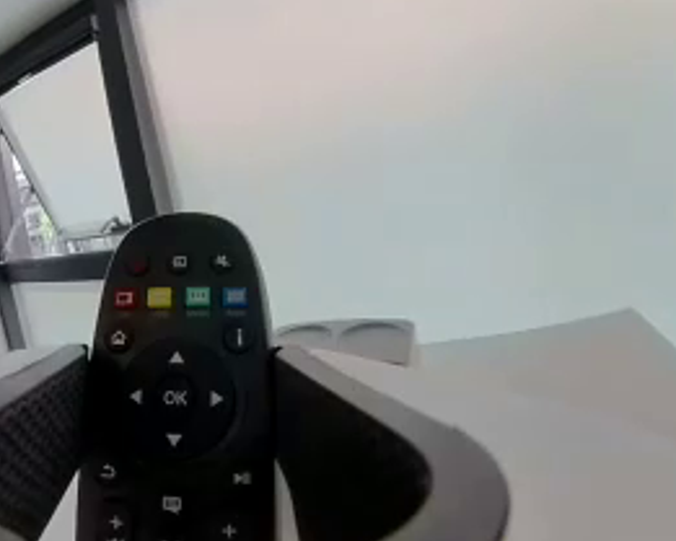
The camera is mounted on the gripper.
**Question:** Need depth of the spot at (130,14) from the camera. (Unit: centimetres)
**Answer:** 85.9 centimetres

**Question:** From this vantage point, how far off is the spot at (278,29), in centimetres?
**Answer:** 86.1 centimetres

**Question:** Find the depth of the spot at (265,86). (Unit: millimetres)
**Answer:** 911 millimetres

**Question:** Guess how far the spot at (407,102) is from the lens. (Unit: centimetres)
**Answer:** 88.1 centimetres

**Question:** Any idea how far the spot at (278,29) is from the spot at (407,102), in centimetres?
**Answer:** 36.8 centimetres

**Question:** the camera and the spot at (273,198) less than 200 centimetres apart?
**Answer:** Yes

